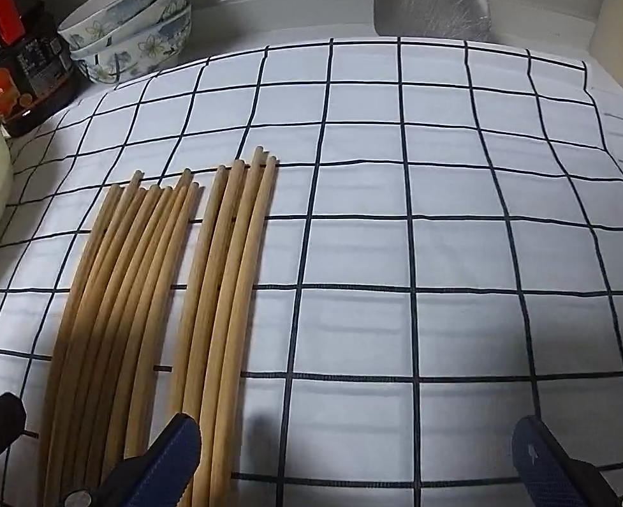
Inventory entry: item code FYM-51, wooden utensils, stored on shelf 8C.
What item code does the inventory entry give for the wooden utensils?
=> The item code given is FYM-51.
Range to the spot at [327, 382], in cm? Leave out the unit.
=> 14.1
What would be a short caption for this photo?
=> Wooden sticks on a checked cloth
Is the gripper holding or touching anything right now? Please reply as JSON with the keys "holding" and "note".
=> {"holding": null, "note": "The gripper's fingers are apart with nothing held between them; one finger overlaps the sticks in view, but contact isn't clear."}
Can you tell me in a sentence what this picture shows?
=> Two groups of thin wooden sticks, which look like chopsticks, lie on a white cloth with a dark grid pattern, with patterned bowls and a dark jar behind them and gripper fingers at the bottom edge.
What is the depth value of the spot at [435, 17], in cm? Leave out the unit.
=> 25.3
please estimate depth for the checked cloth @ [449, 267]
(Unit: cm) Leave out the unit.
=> 16.4
